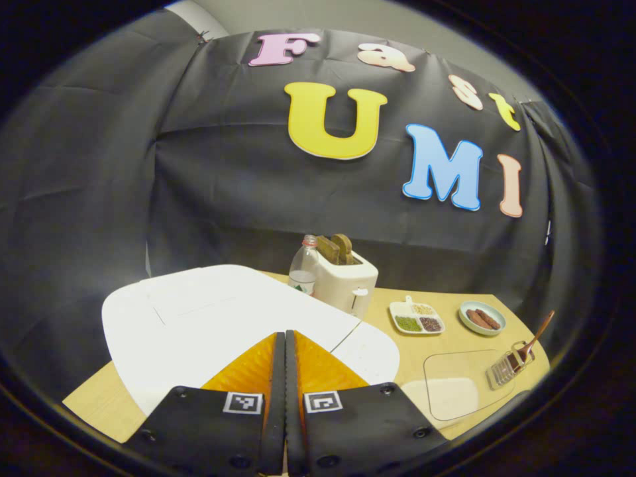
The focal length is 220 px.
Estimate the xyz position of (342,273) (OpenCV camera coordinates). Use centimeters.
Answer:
(5.5, 8.9, 46.3)

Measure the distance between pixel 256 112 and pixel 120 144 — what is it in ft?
1.763

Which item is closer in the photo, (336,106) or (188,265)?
(336,106)

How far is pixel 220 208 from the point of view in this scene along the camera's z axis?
0.699 m

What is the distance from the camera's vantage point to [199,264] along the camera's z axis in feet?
2.464

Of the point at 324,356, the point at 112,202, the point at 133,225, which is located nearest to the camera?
the point at 324,356

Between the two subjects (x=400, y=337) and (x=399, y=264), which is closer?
(x=400, y=337)

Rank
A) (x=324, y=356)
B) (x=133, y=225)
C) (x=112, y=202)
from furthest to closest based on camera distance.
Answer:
(x=133, y=225)
(x=112, y=202)
(x=324, y=356)

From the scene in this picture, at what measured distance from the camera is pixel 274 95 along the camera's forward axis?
613mm

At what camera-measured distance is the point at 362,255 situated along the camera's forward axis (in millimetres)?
743

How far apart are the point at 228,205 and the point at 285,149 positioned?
304 mm

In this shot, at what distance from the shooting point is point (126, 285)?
0.564 metres

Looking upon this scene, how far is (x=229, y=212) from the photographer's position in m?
0.704

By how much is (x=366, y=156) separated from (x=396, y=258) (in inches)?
16.59

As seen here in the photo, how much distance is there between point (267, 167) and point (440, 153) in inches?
25.68

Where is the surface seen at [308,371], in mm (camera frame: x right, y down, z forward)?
(-2, 76, 87)

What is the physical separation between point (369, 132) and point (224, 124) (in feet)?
1.744

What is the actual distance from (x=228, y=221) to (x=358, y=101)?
0.703 metres

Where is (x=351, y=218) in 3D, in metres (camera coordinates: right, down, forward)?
(0.115, -0.075, 0.713)

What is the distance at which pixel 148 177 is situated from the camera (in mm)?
637

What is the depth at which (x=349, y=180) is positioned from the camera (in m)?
0.684

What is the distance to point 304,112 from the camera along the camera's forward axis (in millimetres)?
630
